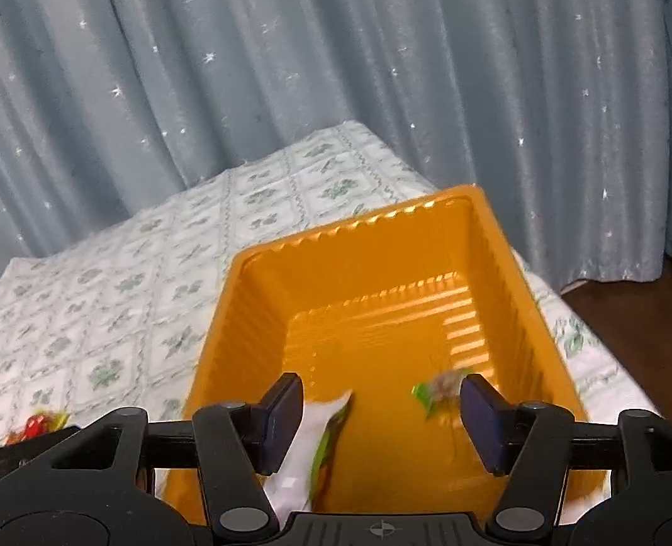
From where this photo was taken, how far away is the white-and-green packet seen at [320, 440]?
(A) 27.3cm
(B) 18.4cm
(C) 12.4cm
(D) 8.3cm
(A)
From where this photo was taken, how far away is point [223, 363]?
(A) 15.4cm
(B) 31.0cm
(B)
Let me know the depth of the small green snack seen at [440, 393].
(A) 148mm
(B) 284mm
(B)
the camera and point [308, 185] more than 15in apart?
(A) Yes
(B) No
(A)
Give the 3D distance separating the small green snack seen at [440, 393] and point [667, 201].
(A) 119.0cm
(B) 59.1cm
(A)
